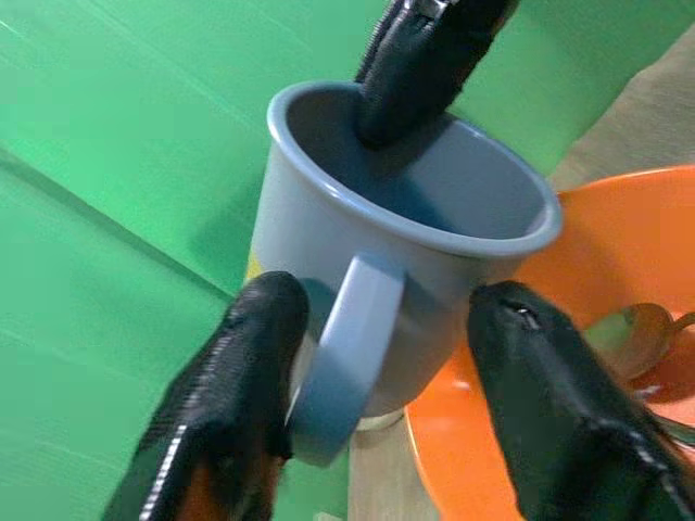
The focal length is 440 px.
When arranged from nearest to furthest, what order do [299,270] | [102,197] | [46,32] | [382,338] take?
[382,338] < [299,270] < [46,32] < [102,197]

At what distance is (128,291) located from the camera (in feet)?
1.296

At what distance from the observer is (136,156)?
0.393 meters

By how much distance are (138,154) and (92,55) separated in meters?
0.084

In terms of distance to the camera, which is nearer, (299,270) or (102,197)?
(299,270)

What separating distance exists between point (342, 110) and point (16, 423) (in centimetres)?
29.4

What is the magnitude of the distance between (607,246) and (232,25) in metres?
0.317

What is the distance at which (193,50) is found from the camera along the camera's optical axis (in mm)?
358

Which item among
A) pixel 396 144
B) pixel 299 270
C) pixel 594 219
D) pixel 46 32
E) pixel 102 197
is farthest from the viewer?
pixel 102 197

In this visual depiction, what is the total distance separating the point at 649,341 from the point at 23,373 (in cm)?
37.8

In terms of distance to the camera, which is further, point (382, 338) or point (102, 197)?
point (102, 197)

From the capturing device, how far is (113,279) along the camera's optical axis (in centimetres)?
39.6

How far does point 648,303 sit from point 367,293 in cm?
18.5

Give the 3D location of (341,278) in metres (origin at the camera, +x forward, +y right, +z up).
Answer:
(0.100, -0.002, -0.004)

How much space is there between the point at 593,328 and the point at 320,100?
182mm

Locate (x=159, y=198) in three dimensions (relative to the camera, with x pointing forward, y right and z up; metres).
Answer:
(0.408, -0.179, 0.058)

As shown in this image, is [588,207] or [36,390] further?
[36,390]

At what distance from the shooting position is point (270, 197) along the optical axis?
0.113m

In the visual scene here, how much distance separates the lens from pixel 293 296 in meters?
0.090

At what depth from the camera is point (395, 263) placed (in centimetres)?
9.3

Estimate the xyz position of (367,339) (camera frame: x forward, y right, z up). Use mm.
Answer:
(79, 3, -14)

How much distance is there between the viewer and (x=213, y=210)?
1.348 ft

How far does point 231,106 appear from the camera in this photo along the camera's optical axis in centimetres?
37.5
